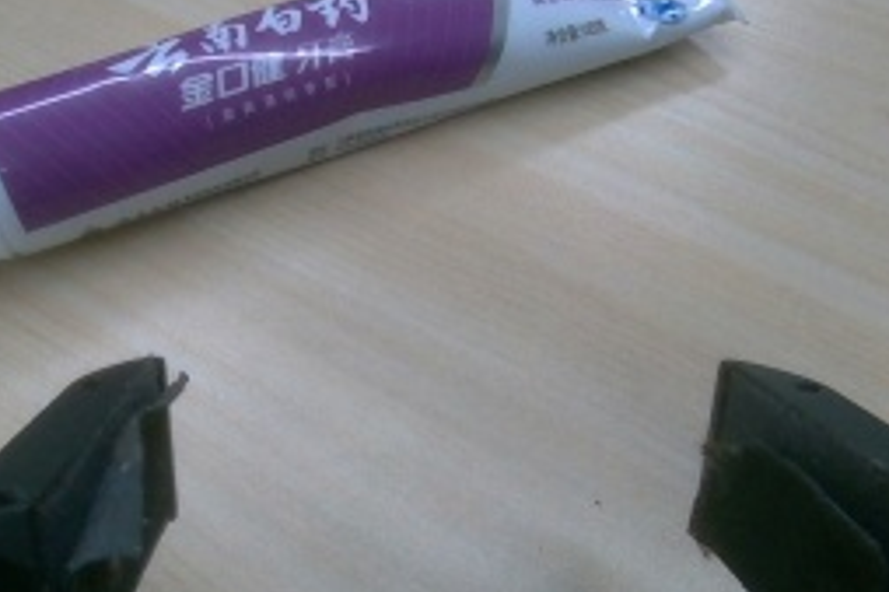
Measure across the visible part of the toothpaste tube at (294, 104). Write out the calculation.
Physical span ≈ 3.1 cm
Edges: (264, 7), (311, 158)
Apparent span = sqrt((311 - 264)^2 + (158 - 7)^2) = 158 px
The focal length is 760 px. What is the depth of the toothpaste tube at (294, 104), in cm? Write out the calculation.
Distance from the camera = focal length * physical span / apparent span = 760 * 3.1 / 158 = 14.9 cm
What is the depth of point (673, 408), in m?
0.146
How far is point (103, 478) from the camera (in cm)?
7.6
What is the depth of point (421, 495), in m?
0.137
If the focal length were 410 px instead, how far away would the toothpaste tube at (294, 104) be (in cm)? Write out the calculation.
Distance from the camera = focal length * physical span / apparent span = 410 * 3.1 / 158 = 8.0 cm
